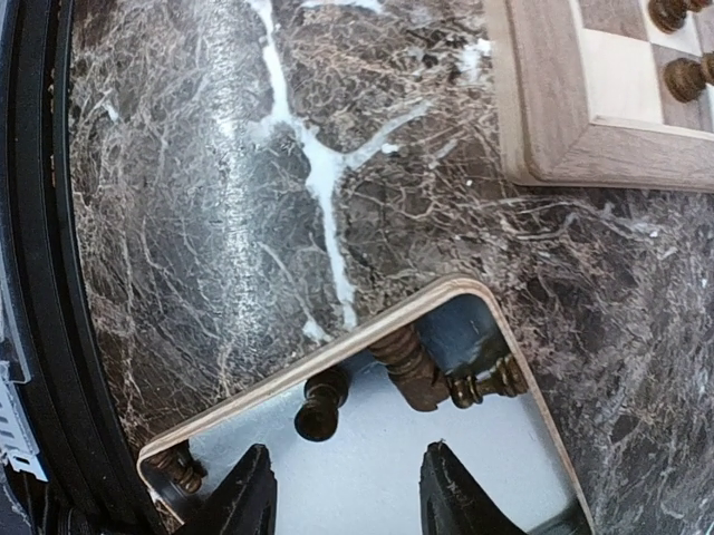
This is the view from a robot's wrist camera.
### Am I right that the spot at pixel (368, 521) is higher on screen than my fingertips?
No.

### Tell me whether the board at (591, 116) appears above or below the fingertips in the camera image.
In the camera image, the board at (591, 116) is above the fingertips.

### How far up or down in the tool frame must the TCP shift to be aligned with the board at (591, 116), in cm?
In the tool frame, the vertical correction needed to align with the board at (591, 116) is 8.9 centimeters up.

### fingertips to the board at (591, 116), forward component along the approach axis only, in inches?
About 1.8 inches.

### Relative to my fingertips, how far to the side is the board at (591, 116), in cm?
Roughly 7.6 centimeters to the right for the board at (591, 116).

